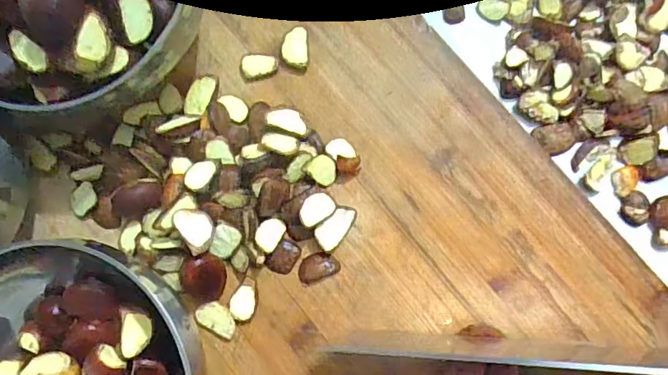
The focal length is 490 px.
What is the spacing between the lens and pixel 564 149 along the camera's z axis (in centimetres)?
29.6

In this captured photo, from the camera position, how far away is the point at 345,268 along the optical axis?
289 millimetres

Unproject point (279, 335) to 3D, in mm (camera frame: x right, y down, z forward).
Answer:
(-32, 89, 293)

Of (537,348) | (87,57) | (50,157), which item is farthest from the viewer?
(50,157)

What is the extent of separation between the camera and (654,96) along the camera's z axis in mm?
285

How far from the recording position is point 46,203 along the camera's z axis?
31.4 centimetres

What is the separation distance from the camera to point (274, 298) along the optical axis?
29.3 centimetres

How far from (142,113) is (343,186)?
0.424 ft

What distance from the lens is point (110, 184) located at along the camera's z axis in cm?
29.8

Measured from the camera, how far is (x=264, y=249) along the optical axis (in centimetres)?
28.2

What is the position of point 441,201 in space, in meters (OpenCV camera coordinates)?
(0.063, 0.008, 0.286)

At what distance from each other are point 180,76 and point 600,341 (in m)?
0.290

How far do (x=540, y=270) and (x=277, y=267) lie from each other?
152 millimetres

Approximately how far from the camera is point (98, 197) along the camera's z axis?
301 mm

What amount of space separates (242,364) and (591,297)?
20.6 cm

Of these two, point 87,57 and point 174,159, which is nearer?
point 87,57

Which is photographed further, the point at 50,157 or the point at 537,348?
the point at 50,157

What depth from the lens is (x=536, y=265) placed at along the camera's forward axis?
0.279 meters

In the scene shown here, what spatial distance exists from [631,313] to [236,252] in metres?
0.225

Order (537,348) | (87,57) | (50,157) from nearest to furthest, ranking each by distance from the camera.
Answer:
1. (87,57)
2. (537,348)
3. (50,157)

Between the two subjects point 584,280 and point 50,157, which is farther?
point 50,157

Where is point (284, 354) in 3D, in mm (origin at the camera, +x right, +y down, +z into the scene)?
(-30, 100, 292)

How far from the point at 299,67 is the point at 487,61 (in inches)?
4.62
